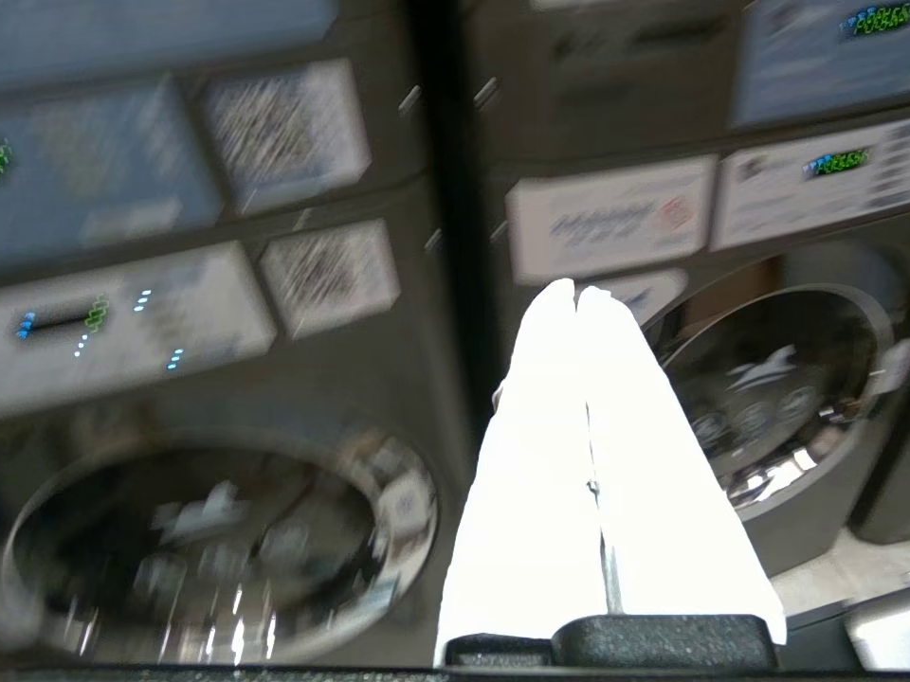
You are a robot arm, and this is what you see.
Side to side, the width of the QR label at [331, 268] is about 4.4 inches.
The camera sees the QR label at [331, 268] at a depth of 22.3 inches.
